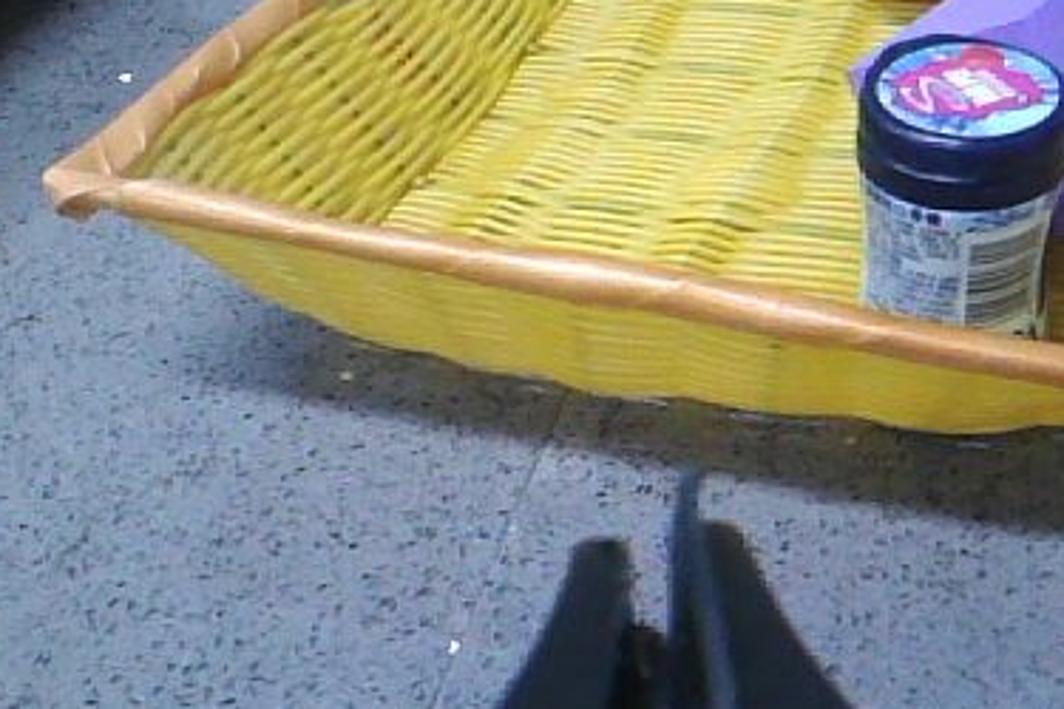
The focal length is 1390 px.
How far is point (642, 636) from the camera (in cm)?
9.7
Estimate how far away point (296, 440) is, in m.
0.361
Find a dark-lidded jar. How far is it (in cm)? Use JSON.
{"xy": [963, 114], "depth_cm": 30.8}
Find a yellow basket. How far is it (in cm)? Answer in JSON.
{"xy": [514, 137], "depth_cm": 46.2}
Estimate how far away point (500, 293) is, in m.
0.314
